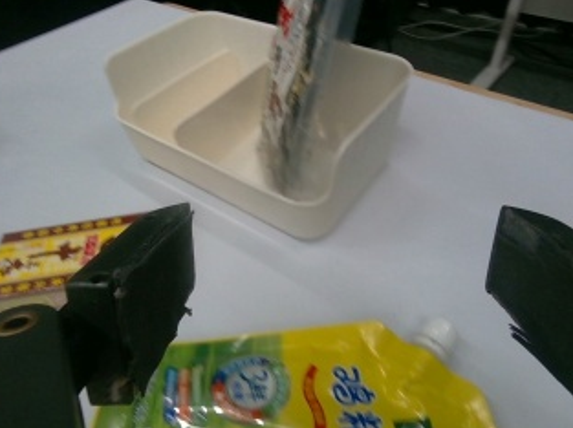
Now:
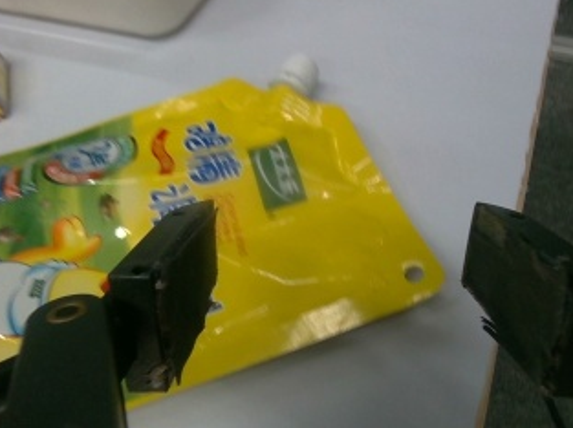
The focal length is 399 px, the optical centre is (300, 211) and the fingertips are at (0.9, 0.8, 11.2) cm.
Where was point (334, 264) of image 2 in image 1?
out of view
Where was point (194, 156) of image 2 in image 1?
[343, 411]
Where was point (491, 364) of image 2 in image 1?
out of view
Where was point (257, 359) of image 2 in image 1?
out of view
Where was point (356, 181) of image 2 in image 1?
out of view
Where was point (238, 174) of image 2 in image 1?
out of view
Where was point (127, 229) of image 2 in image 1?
out of view
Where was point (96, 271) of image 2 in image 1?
out of view
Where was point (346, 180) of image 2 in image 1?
out of view
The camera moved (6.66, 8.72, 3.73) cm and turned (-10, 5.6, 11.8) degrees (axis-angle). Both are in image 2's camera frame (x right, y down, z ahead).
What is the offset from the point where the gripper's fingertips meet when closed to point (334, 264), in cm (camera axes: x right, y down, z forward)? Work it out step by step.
In image 1: out of view, so can't triangulate
Depth ≈ 15.1 cm
Right of the camera = (x − centre x) × depth / focal length = (334 − 300) × 15.1 / 399 = 1.3 cm
Down from the camera = (y − centre y) × depth / focal length = (264 − 211) × 15.1 / 399 = 2.0 cm
Offset = (right, down, depth) − fingertips = (1.3, 2.0, 15.1) − (0.9, 0.8, 11.2) = (0.4, 1.2, 3.9) cm
Between the fingers? no
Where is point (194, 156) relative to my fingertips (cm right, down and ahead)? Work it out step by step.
In image 1: (343, 411)
Lens distortion: small
With the camera's turn undone = (343, 411) rotated by (10, -5.6, -11.8) degrees = (333, 321)
Shift in y = 321 − 156 = 165 px
Pixels from centre = 321 − 211 = 110 px
Depth = (focal length × move down − pixels from centre × move ahead) / shift = (399 × 8.72 − 110 × 3.73) / 165 = (3479.28 − 410.3) / 165 = 3068.98 / 165 = 18.6 cm
Right of the camera = (x − centre x) × depth / focal length = (194 − 300) × 18.6 / 399 = -4.9 cm
Down from the camera = (y − centre y) × depth / focal length = (156 − 211) × 18.6 / 399 = -2.6 cm
Offset = (right, down, depth) − fingertips = (-4.9, -2.6, 18.6) − (0.9, 0.8, 11.2) = (-5.8, -3.4, 7.4) cm
Between the fingers? no
